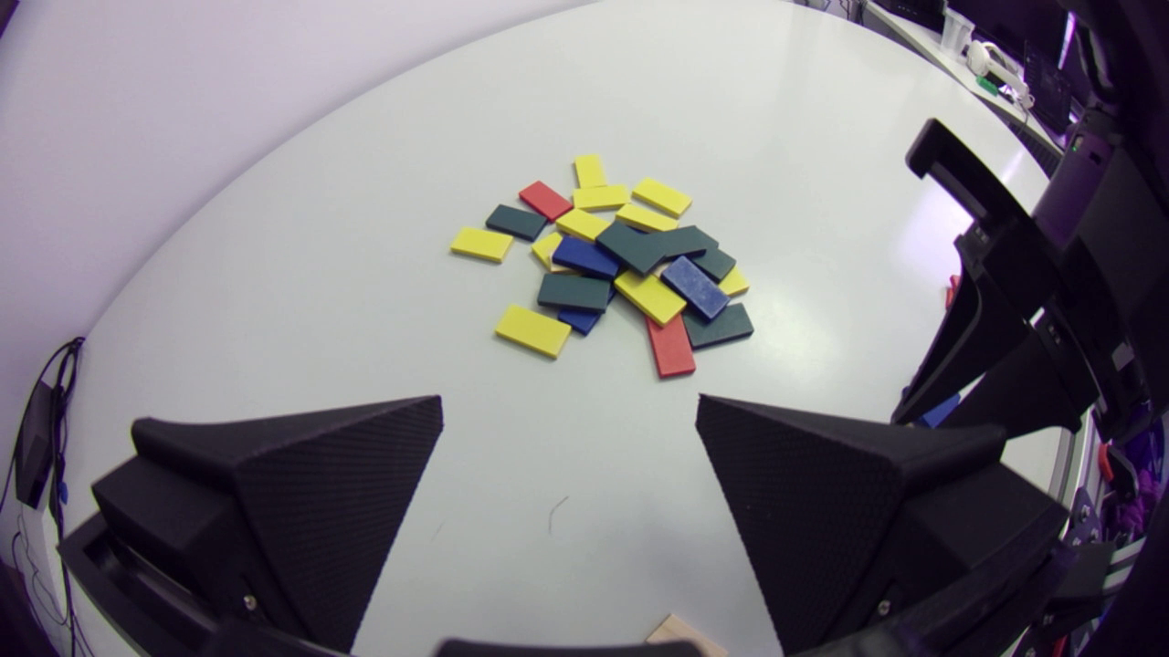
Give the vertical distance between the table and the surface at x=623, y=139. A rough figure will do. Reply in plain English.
It's 0 mm up.
